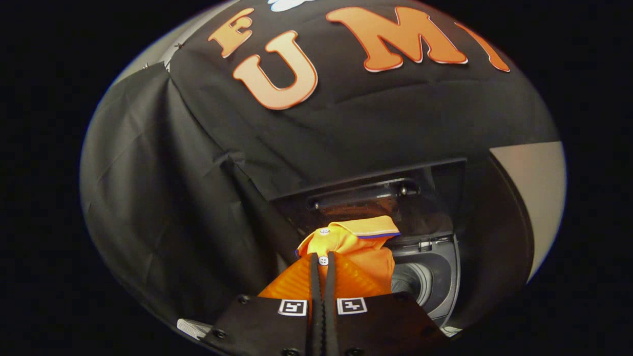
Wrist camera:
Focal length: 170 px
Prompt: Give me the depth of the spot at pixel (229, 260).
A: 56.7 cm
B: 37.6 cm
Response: A

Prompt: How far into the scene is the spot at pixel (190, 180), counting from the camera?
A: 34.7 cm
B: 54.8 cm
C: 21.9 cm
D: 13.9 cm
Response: B

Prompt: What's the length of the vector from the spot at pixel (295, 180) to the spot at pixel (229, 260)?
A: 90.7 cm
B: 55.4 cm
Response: B

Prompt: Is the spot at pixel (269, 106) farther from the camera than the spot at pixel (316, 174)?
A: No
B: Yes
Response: A

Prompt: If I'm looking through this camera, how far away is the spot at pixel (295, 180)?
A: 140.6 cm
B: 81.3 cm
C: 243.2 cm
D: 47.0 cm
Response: B

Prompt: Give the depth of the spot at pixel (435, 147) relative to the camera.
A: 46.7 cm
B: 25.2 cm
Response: A

